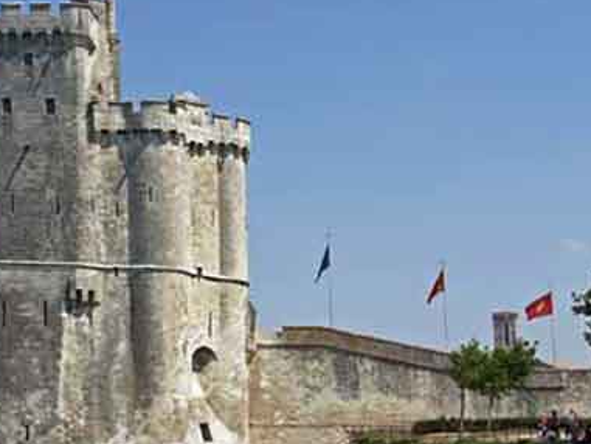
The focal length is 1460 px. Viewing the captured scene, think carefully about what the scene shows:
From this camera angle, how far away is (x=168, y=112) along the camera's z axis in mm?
53776

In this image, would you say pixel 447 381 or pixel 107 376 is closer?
pixel 107 376

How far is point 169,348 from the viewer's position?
52.7 metres

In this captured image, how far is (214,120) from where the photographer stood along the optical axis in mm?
56262

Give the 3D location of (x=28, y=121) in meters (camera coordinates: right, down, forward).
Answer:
(-9.45, -3.54, 51.70)

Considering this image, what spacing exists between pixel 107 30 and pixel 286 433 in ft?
57.3

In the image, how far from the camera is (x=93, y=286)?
2047 inches

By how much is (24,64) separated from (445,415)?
2288 centimetres

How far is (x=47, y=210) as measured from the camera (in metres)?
51.5

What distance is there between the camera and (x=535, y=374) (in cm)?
6344

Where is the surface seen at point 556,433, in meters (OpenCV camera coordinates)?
(8.31, 6.75, 46.46)

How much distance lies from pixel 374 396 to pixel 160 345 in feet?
36.1

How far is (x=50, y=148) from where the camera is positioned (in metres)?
51.7

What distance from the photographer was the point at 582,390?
208 feet

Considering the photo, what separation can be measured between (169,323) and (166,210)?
4.11m

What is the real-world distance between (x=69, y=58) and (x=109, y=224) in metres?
6.13

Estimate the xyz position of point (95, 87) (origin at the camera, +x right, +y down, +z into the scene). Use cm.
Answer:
(-754, -506, 5502)

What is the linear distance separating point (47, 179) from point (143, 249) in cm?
427

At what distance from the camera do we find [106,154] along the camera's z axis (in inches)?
2087

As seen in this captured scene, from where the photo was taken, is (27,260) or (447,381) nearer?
(27,260)

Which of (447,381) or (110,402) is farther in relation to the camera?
(447,381)
